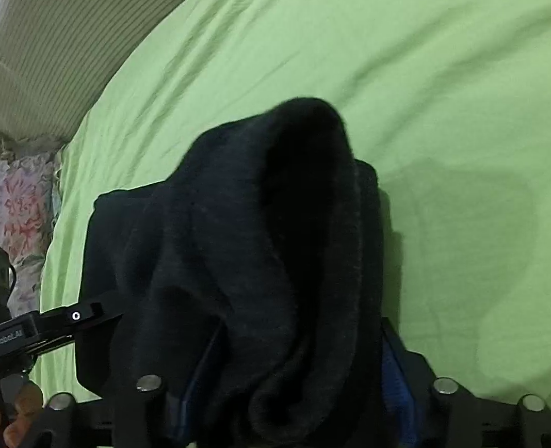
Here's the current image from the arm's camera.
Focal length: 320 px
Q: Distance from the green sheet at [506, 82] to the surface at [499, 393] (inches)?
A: about 5.2 in
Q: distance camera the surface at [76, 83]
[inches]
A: about 17.6 in
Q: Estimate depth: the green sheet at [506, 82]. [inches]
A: about 4.2 in
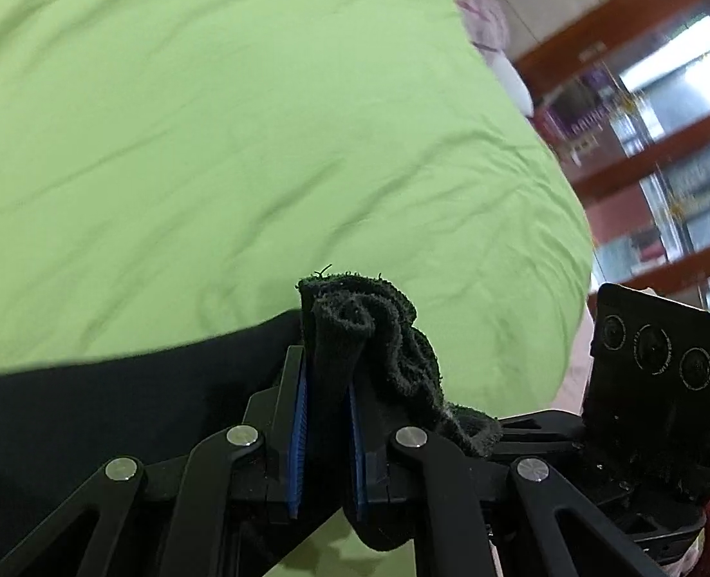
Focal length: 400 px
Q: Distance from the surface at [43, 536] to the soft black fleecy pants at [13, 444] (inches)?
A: about 4.7 in
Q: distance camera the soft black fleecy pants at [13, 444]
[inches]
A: about 4.5 in
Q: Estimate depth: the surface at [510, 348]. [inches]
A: about 15.8 in
